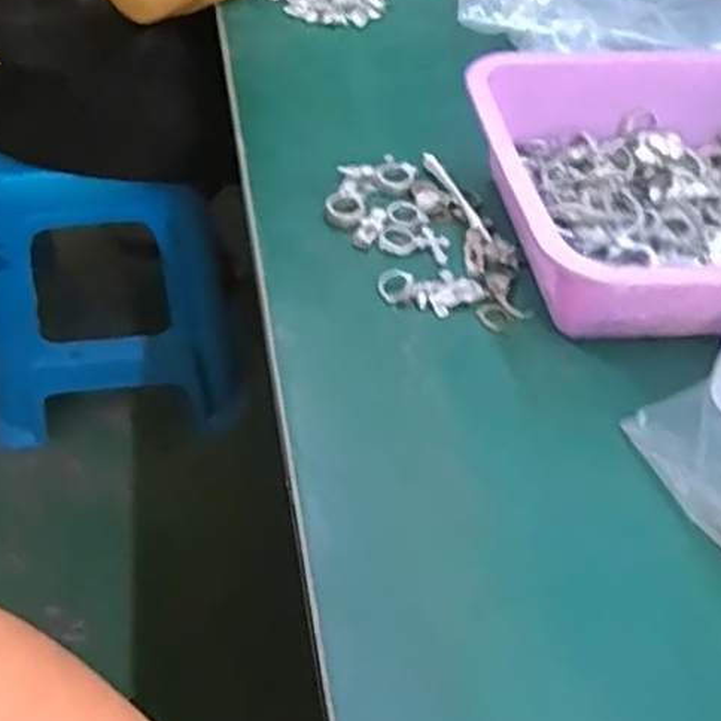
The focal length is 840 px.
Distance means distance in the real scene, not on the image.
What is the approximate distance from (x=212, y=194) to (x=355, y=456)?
625 millimetres

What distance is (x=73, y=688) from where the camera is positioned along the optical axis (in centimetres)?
27.0

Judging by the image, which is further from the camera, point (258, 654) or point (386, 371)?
point (258, 654)

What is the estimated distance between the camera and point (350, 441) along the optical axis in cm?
49.4

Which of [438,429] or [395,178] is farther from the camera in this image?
[395,178]

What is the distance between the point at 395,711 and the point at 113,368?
830 mm

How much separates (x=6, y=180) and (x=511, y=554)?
2.444 ft

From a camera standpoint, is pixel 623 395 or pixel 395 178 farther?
pixel 395 178

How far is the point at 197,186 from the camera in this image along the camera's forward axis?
3.341 feet

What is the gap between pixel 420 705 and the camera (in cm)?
47.3

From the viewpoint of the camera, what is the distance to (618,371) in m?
0.51

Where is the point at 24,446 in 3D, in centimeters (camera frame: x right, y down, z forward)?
(-51.0, 13.0, 122.8)

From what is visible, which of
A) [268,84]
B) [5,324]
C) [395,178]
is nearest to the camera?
[395,178]

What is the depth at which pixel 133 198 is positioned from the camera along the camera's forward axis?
3.325 feet

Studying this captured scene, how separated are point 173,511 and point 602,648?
0.86 metres

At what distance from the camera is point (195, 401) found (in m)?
1.22

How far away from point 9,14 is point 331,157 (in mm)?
442

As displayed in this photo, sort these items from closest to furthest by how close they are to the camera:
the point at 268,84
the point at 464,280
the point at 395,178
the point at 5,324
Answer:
the point at 464,280
the point at 395,178
the point at 268,84
the point at 5,324

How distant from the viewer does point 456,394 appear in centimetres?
49.9

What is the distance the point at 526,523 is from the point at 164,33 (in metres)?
0.65

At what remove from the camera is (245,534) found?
1209mm

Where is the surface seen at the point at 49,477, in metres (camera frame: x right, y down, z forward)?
(-0.471, 0.176, 1.235)

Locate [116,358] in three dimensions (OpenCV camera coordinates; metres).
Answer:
(-0.355, -0.004, 1.186)
